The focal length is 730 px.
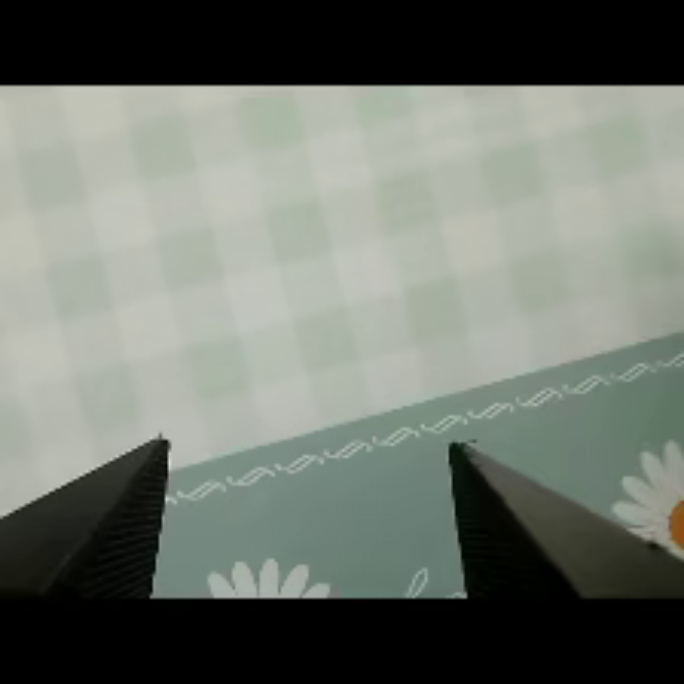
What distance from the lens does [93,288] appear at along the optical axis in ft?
1.640

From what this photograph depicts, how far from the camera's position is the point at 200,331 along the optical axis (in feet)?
1.645

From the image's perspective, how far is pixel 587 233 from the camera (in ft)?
1.676

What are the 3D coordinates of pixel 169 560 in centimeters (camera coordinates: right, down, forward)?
(-10.1, 13.9, 49.4)

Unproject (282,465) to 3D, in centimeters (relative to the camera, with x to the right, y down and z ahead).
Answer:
(-2.5, 7.6, 50.0)

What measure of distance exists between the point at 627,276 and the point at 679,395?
0.090m

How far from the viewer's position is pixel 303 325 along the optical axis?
504 millimetres

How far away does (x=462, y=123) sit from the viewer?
0.509 m

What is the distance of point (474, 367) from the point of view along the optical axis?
507 millimetres

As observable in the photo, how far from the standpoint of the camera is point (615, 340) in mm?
510

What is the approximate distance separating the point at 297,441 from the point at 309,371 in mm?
49

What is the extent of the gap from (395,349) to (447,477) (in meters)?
0.095

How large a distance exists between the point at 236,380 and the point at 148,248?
108mm

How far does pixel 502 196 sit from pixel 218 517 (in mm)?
295

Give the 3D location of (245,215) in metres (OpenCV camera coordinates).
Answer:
(-0.050, -0.095, 0.504)

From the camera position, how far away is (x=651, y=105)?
513mm

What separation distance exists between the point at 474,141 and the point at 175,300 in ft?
0.768

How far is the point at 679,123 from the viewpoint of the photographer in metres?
0.513
